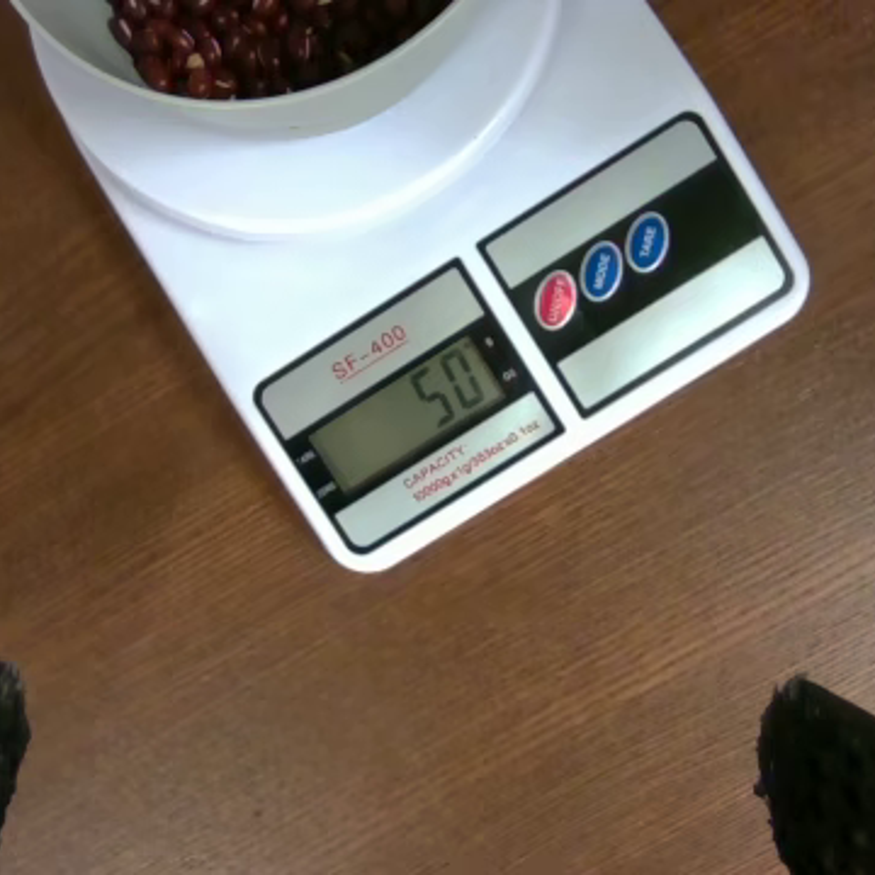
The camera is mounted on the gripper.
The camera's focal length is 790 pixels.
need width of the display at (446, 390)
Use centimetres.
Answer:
1.9
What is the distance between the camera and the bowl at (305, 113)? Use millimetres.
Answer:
171
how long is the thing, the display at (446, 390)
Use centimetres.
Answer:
5.1
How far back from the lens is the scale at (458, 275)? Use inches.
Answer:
8.4
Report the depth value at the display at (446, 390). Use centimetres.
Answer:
21.5
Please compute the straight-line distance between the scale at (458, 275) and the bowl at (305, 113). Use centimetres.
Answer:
6.1
